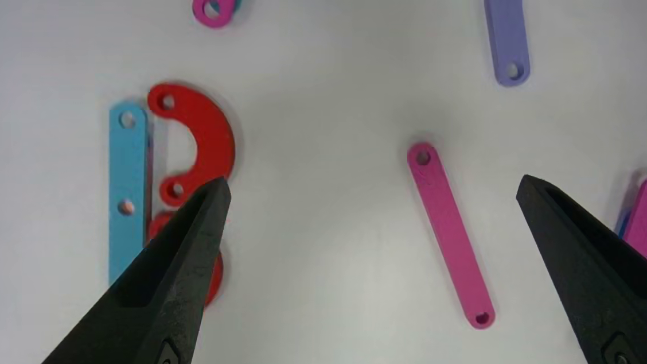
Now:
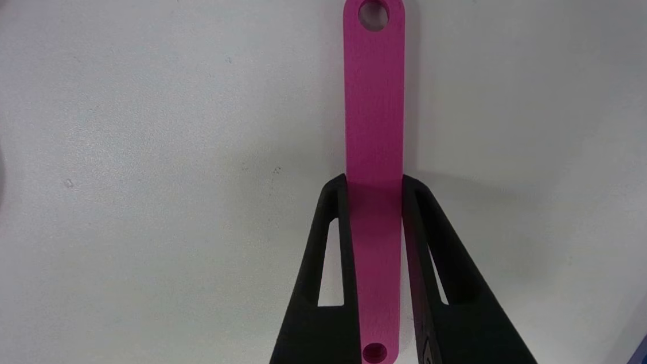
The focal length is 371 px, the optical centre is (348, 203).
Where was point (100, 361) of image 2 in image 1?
out of view
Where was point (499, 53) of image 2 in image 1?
[487, 164]
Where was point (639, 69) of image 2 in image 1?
[556, 161]
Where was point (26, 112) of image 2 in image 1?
[243, 230]
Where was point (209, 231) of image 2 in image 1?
[345, 278]
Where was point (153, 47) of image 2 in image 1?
[311, 187]
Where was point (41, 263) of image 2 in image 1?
[249, 311]
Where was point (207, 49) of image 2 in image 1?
[339, 184]
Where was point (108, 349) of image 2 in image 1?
[288, 358]
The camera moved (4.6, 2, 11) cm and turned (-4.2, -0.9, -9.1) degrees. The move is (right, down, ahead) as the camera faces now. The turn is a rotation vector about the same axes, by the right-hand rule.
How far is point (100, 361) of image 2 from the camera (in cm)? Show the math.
In image 1: out of view, so can't triangulate
Depth by eye: about 15.0 cm
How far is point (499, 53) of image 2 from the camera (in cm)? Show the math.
In image 1: (487, 164)
Lens distortion: small
With the camera's turn undone = (487, 164) rotated by (4.2, 0.9, 9.1) degrees = (502, 159)
Disparity in y = 159 - 53 = 106 px
Pixels from centre = 159 - 203 = -44 px
Depth = (focal length * move down - pixels from centre * move ahead) / disparity = (371 * 2 - (-44) * 11) / 106 = (742 - (-484)) / 106 = 1226 / 106 = 11.6 cm
